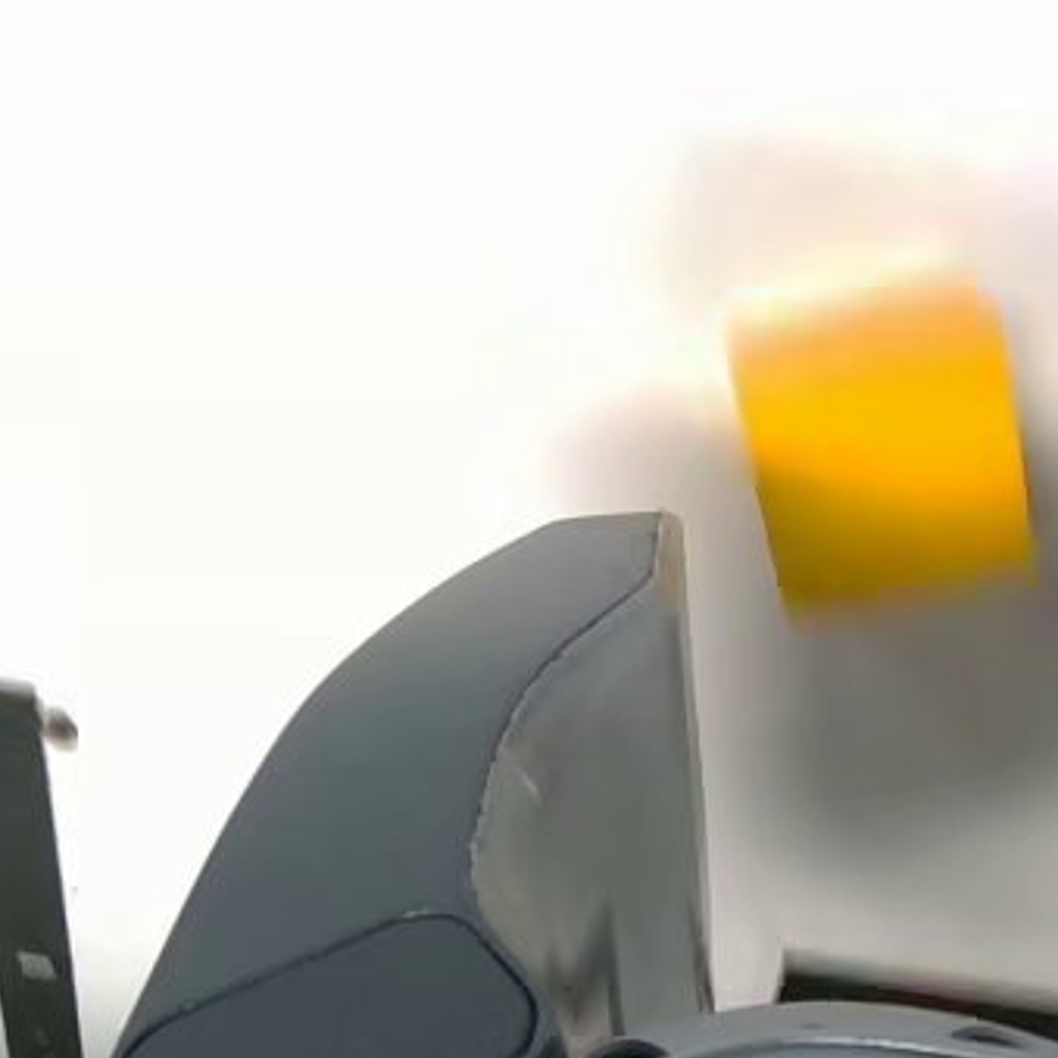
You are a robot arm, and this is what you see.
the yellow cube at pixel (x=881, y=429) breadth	4cm
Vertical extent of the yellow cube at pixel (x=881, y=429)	4cm
